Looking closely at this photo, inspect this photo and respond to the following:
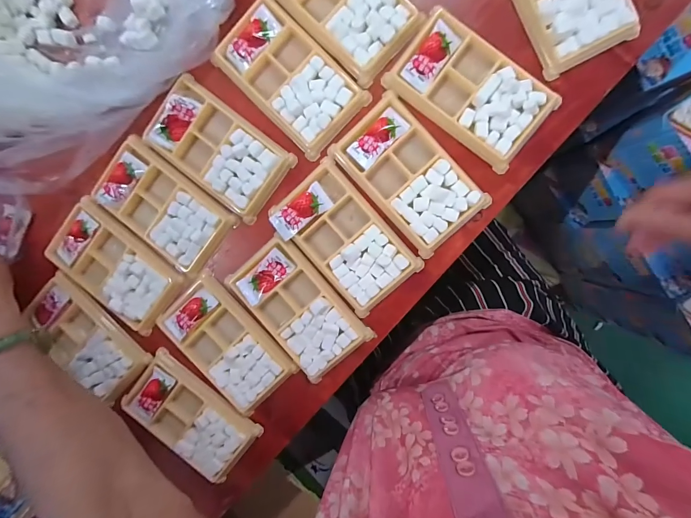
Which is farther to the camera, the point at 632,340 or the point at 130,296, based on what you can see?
the point at 632,340

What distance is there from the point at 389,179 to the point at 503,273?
0.271 metres

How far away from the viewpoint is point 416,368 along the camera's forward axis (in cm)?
40.5

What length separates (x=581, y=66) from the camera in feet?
0.933

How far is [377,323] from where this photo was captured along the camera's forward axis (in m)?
0.322

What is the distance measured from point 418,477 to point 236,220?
27.5 cm

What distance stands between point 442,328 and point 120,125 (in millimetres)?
438

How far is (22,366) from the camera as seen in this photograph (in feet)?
0.875

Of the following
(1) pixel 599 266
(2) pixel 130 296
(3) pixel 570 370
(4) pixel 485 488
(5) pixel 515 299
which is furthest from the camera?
(1) pixel 599 266

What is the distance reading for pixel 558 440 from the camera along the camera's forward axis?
8.93 inches

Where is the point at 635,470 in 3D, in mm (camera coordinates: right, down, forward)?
(179, 131, 202)

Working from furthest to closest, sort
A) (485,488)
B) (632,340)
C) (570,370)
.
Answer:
(632,340), (570,370), (485,488)

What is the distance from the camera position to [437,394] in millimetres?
335

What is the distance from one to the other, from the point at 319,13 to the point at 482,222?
0.241 m

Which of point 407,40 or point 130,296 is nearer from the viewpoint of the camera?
point 407,40

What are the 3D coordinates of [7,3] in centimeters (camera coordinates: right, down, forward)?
(-33.2, -25.1, 32.2)

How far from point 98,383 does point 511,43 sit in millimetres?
529

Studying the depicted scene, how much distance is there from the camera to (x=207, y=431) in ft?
1.106

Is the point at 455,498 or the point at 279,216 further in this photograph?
the point at 279,216

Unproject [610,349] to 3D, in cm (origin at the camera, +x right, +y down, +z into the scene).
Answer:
(70.4, 24.0, 86.9)

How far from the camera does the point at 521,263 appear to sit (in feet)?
1.591

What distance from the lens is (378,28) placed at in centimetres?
28.9
